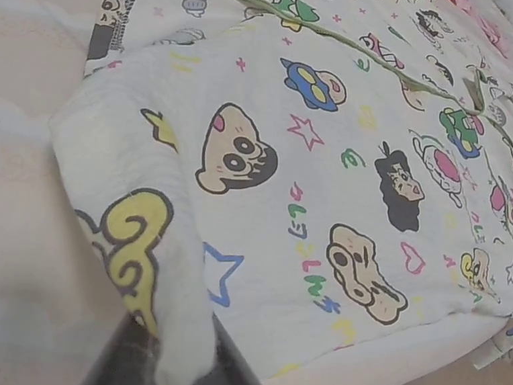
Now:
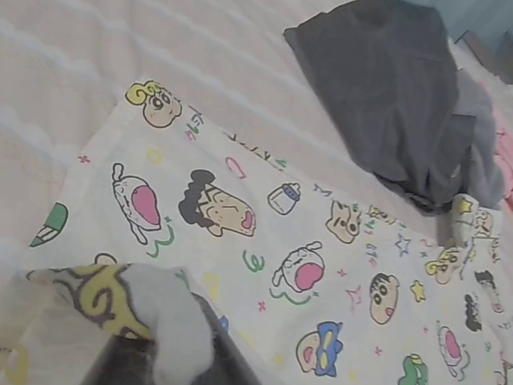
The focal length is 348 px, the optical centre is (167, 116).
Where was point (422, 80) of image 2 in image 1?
out of view
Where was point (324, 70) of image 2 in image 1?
out of view
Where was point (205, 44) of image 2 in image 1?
out of view
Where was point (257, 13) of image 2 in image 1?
out of view
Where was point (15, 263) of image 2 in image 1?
out of view
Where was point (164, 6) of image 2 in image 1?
out of view
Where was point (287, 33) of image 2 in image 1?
out of view
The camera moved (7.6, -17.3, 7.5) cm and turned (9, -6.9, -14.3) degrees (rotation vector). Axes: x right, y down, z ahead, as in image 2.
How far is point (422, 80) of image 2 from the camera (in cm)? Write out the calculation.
Same point in image 1: out of view, so can't triangulate
Estimated depth ≈ 34.9 cm
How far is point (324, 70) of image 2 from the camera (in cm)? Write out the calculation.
Same point in image 1: out of view, so can't triangulate
Estimated depth ≈ 40.7 cm
